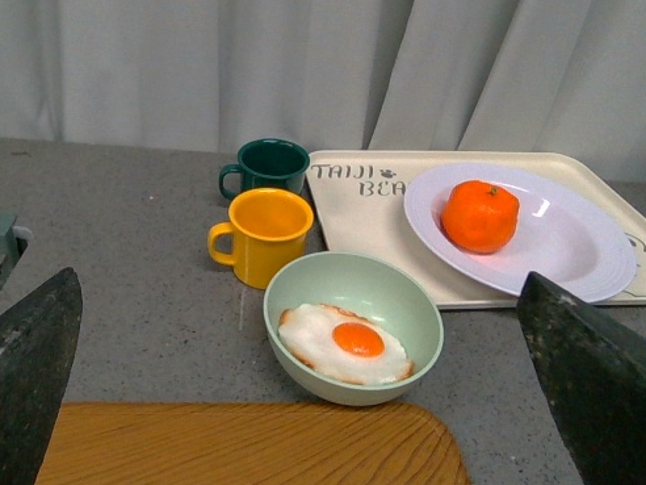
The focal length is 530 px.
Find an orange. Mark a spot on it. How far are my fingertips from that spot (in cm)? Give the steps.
Where the fingertips would meet: at (300, 287), depth ~ 10.2 cm
Orange: at (479, 213), depth ~ 51.7 cm
Ahead = object depth - fingertip depth = 51.7 - 10.2 = 41.5 cm
Right of the fingertips ~ 22.0 cm
Down from the fingertips ~ 0.3 cm
Straight-line distance = sqrt(ahead**2 + right**2 + down**2) = sqrt(41.5**2 + 22.0**2 + 0.3**2) = 47.0 cm
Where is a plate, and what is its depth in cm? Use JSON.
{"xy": [567, 239], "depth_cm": 57.9}
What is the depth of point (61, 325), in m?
0.088
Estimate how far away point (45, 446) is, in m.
0.087
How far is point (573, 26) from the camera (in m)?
0.588
